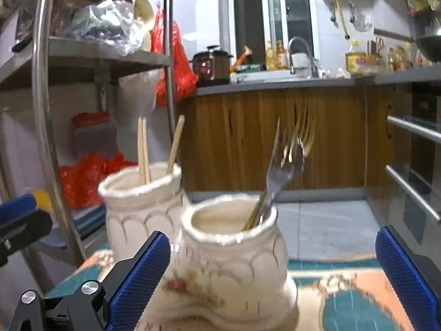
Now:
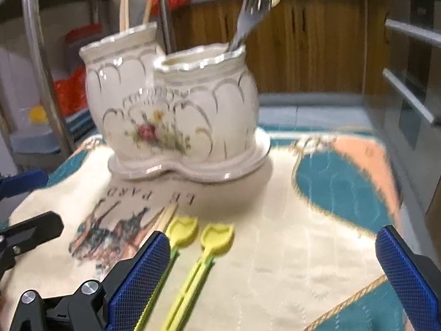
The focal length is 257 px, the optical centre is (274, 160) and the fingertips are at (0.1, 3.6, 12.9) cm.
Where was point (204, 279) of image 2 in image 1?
out of view
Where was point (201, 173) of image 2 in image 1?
[233, 325]
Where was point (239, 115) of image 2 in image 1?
[273, 280]
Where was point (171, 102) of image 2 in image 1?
[205, 268]
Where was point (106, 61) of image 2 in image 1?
[131, 213]
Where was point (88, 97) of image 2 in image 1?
[111, 240]
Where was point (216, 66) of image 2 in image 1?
[253, 240]
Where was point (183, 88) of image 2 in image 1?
[219, 257]
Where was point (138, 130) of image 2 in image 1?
[167, 283]
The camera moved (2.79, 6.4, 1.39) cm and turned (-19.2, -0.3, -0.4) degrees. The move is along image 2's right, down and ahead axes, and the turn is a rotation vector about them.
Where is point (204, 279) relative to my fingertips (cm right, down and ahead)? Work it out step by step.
In image 1: out of view, so can't triangulate
Depth by eye ≈ 15.6 cm
Right of the camera ≈ -4.7 cm
Down from the camera ≈ 8.1 cm
Offset = (right, down, depth) - fingertips = (-4.7, 8.1, 15.6) - (0.1, 3.6, 12.9) = (-4.8, 4.5, 2.7) cm
Would the fingertips close on that exact spot? no
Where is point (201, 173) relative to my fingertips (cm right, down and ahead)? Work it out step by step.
In image 1: (233, 325)
Lens distortion: too large to triangulate
Depth by eye ≈ 22.2 cm
Right of the camera ≈ -6.5 cm
Down from the camera ≈ 1.2 cm
Offset = (right, down, depth) - fingertips = (-6.5, 1.2, 22.2) - (0.1, 3.6, 12.9) = (-6.6, -2.4, 9.3) cm
Would the fingertips close on that exact spot? no
